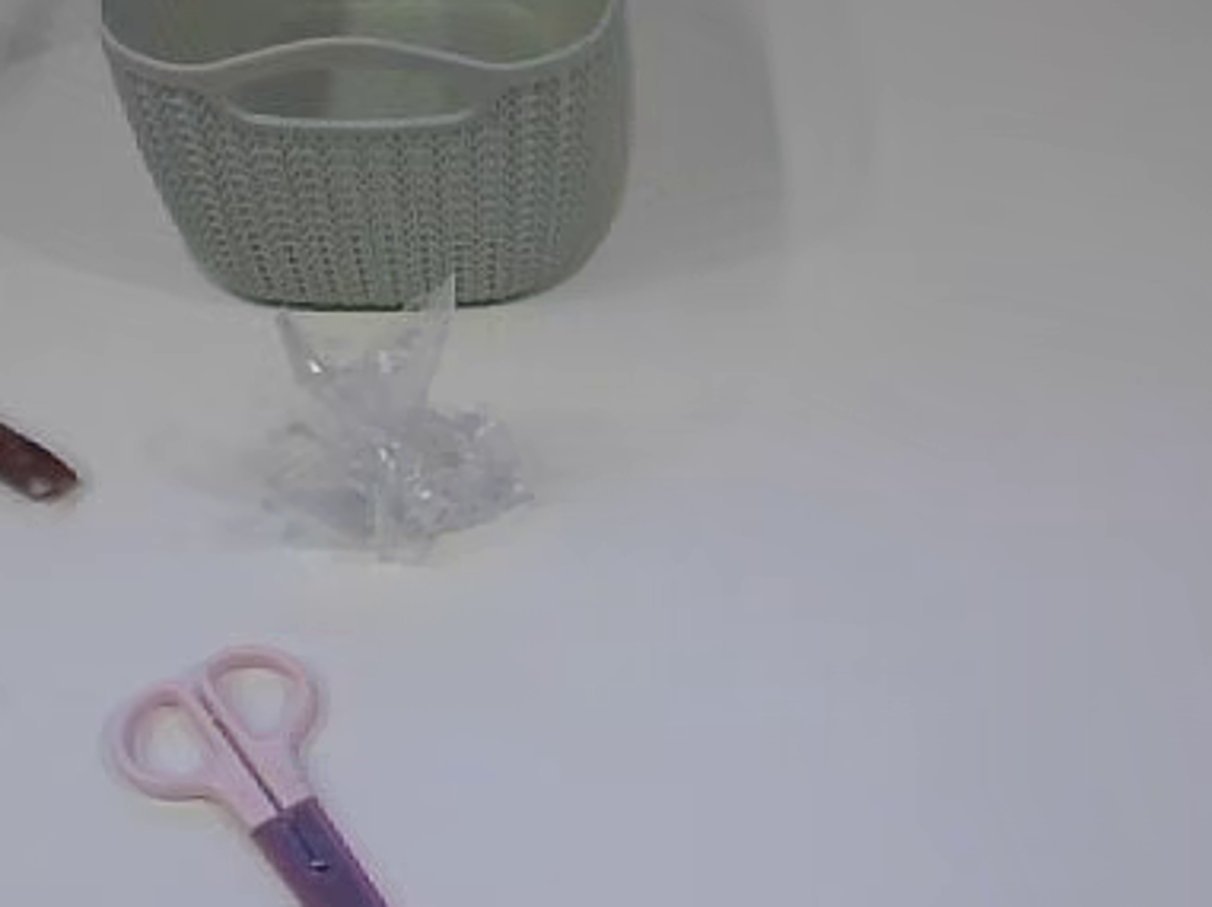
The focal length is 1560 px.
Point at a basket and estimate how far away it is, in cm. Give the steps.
Pixel: (367, 116)
Endpoints: (135, 140), (628, 140)
Size in the image = 628 - 135 = 493 px
Physical size ≈ 15.1 cm
Depth = focal length * physical size / size in the image = 1560 * 15.1 / 493 = 47.8 cm
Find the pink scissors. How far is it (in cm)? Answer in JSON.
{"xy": [281, 825], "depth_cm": 38.5}
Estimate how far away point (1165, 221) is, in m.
0.533
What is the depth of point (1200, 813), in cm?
39.3
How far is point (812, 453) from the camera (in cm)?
46.8
